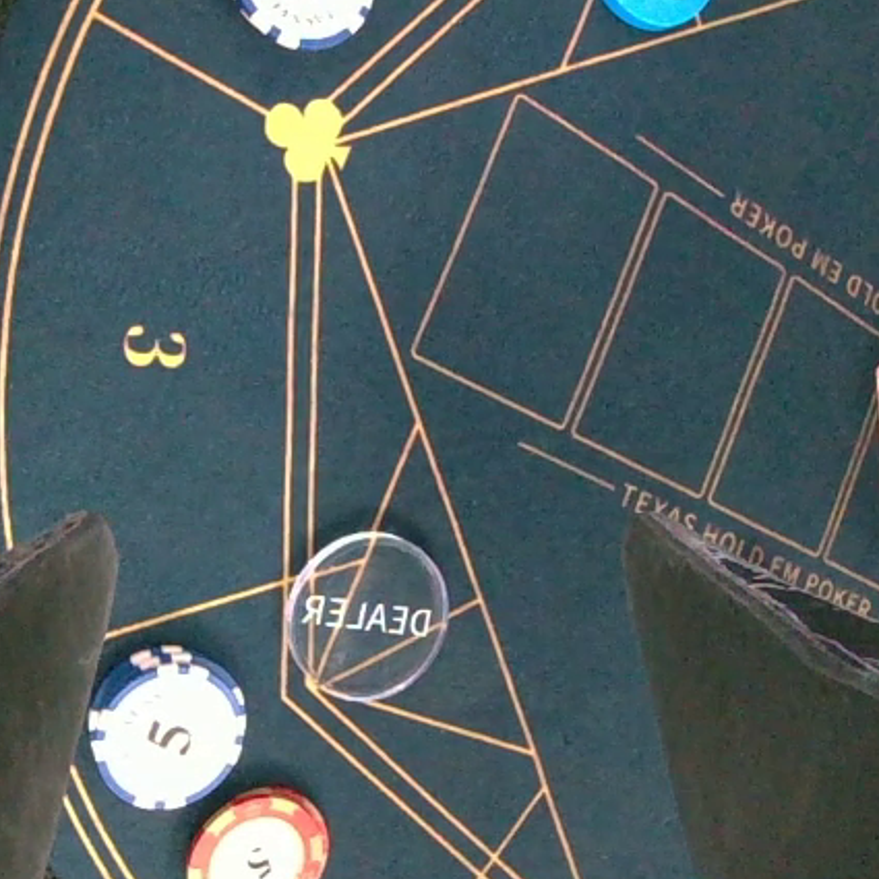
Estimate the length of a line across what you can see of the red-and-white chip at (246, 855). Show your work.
True size ≈ 4.1 cm
Endpoints: (191, 855), (327, 855)
Apparent size = 327 - 191 = 136 px
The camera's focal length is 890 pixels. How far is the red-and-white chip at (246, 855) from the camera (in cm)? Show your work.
Depth = focal length · true size / apparent size = 890 · 4.1 / 136 = 26.8 cm
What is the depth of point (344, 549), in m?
0.263
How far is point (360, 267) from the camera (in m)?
0.260
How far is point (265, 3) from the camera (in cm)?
23.4
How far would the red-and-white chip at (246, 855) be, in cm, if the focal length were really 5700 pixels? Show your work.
Depth = focal length · true size / apparent size = 5700 · 4.1 / 136 = 171.8 cm
